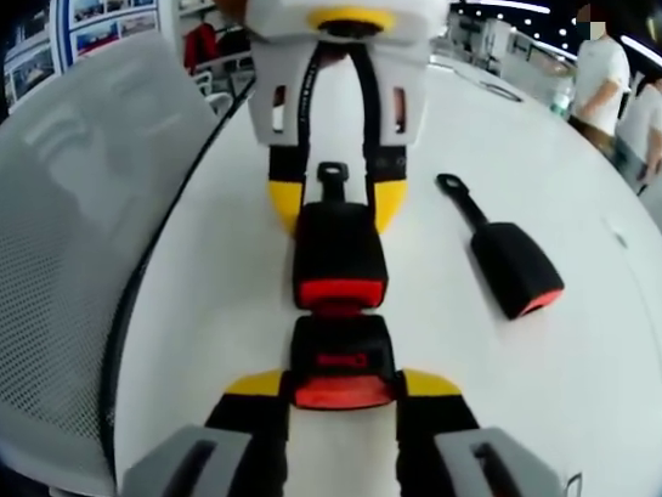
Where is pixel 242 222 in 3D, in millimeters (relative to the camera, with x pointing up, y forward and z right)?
(21, 196, -70)

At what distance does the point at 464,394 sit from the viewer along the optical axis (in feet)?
0.38

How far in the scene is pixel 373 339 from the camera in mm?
114

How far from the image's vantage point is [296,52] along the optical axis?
9.9 centimetres

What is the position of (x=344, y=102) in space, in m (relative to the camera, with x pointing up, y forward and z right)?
(0.238, 0.371, 0.021)

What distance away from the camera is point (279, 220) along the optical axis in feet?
0.65

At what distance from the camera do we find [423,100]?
0.385ft

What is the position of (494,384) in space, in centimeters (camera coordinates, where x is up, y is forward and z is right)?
(-8.2, 11.8, 10.1)

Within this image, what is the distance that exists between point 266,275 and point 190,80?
1.005 ft

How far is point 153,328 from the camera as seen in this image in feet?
0.45

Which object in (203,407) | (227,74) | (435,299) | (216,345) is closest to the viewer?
(203,407)

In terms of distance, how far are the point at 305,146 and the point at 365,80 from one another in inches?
2.02

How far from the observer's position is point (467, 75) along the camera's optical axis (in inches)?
29.45

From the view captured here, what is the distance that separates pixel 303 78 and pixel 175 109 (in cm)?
22.5

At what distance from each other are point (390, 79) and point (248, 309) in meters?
0.15

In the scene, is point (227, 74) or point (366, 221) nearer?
point (366, 221)

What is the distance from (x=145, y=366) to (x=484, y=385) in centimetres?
21.2

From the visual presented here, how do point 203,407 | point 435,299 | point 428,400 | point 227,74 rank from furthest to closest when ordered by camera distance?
1. point 227,74
2. point 435,299
3. point 203,407
4. point 428,400

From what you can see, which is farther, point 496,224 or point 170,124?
point 170,124

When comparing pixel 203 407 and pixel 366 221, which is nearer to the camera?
pixel 203 407

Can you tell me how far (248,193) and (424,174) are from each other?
0.17 meters

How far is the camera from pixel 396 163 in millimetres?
141

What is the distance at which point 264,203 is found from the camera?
0.688 feet
